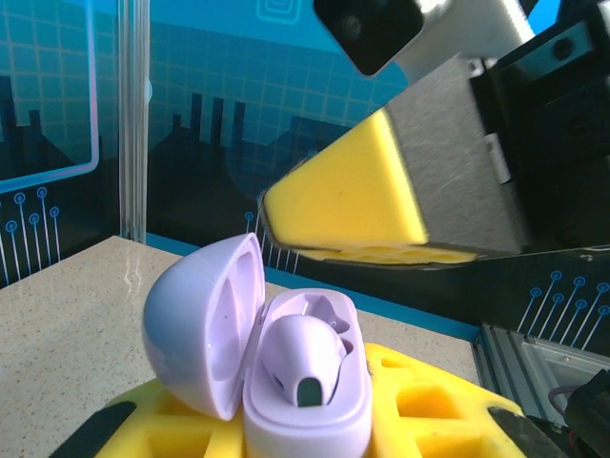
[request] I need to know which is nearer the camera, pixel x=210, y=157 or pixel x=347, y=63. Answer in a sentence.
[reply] Pixel x=347, y=63 is nearer.
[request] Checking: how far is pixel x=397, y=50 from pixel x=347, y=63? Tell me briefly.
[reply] Straight line: 0.499 m.
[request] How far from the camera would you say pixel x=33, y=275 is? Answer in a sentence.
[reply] I'd estimate 0.587 m.
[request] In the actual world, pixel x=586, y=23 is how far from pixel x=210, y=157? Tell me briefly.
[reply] Estimated: 0.671 m.
